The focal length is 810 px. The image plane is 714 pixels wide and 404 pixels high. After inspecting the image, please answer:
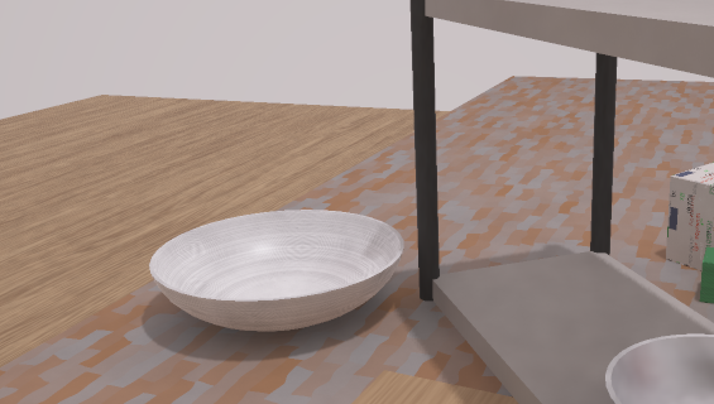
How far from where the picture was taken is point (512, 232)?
777 mm

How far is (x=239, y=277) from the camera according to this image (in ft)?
2.26

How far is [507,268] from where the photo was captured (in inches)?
25.41

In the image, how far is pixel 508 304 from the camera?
1.905ft

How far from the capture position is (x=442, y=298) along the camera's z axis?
612 mm

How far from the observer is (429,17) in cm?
57.3

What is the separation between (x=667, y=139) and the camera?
1.10 metres

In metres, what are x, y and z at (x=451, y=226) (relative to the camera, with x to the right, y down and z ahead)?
(0.095, 0.024, 0.804)

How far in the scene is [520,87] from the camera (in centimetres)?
154.9

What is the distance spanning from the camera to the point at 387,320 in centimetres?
61.2
